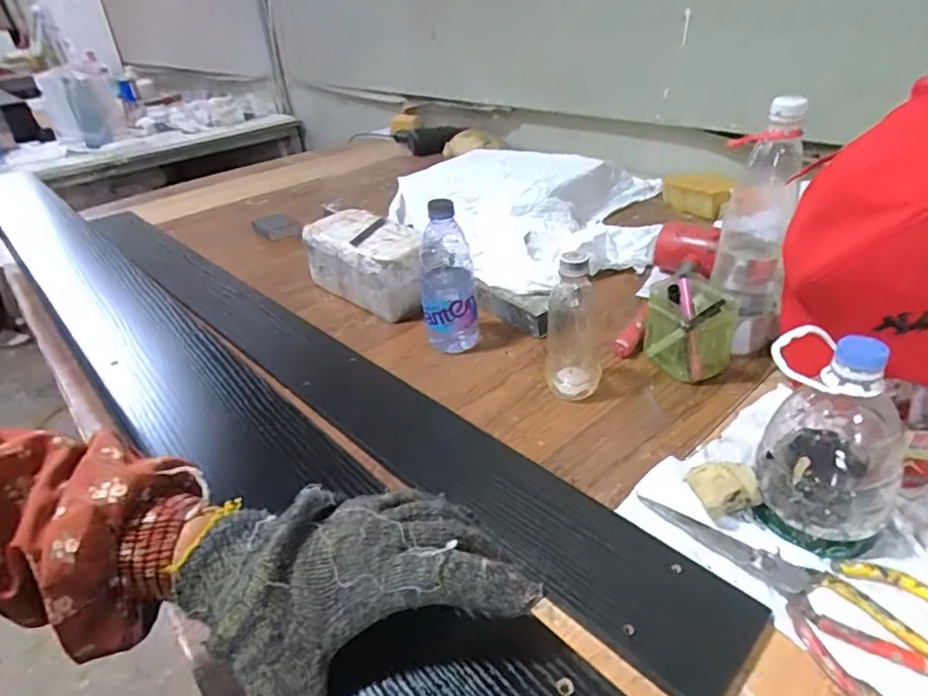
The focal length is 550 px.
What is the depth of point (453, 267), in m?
0.68
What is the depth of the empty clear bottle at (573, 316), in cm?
61.9
